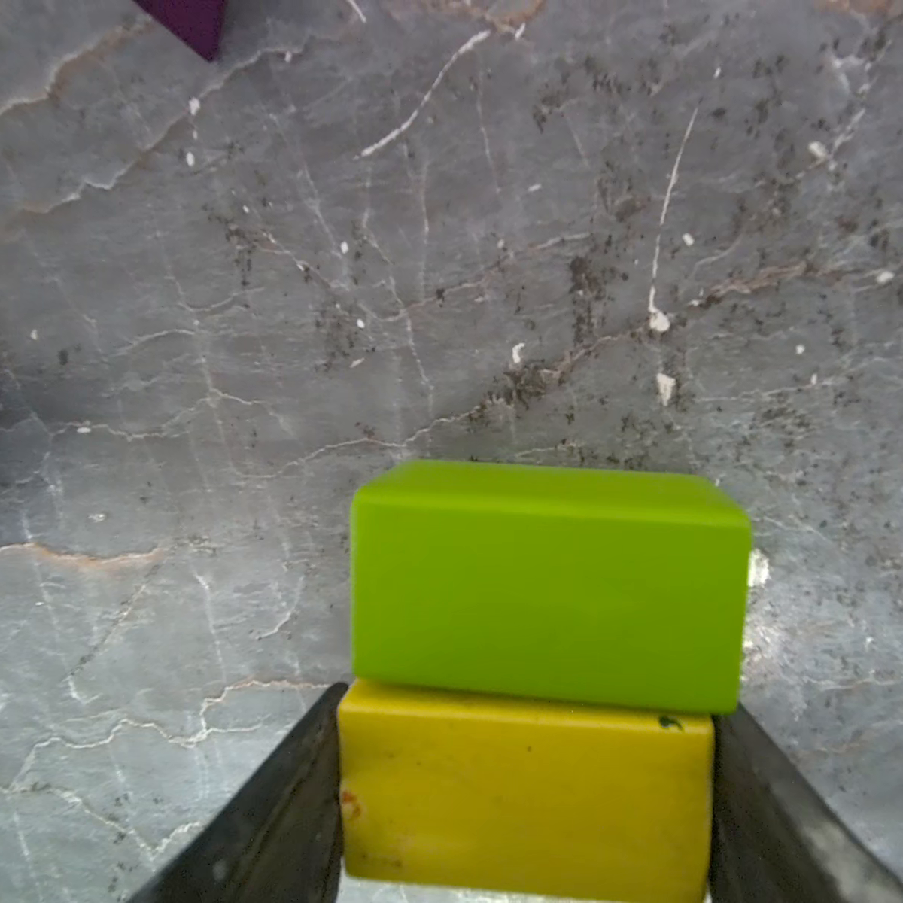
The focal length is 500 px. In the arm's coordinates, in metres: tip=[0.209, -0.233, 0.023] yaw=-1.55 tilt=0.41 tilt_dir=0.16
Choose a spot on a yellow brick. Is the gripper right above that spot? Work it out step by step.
Yellow brick: at (527, 788)
Spot straight below the gripper: (523, 716)
Offset right in the picture ≈ 0.002 m
Offset up in the picture ≈ 0.002 m
Picture right, in the arm's axes = (cos(yaw), sin(yaw)) = (cos(-1.55), sin(-1.55)) = (0.021, -1.000)
Picture up, in the arm's axes = (-sin(yaw), cos(yaw)) = (1.000, 0.021)
Move = offset right × picture right + offset up × picture up = 0.002 × (0.021, -1.000) + 0.002 × (1.000, 0.021) = (0.002, -0.002) m
Goal = tip + move = (0.209, -0.233) + (0.002, -0.002) = (0.211, -0.235) m
Length of the move = √(0.002² + (-0.002)²) = 0.003 m
Lined up (within 0.02 m)? 0.003 < 0.02, so yes
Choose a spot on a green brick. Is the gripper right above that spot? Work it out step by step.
Green brick: at (549, 587)
Spot straight below the gripper: (523, 716)
Offset right in the picture ≈ 0.005 m
Offset up in the picture ≈ 0.030 m
Picture right, in the arm's axes = (cos(yaw), sin(yaw)) = (cos(-1.55), sin(-1.55)) = (0.021, -1.000)
Picture up, in the arm's axes = (-sin(yaw), cos(yaw)) = (1.000, 0.021)
Move = offset right × picture right + offset up × picture up = 0.005 × (0.021, -1.000) + 0.030 × (1.000, 0.021) = (0.030, -0.004) m
Goal = tip + move = (0.209, -0.233) + (0.030, -0.004) = (0.239, -0.237) m
Length of the move = √(0.030² + (-0.004)²) = 0.030 m
Lined up (within 0.02 m)? 0.030 ≥ 0.02, so no
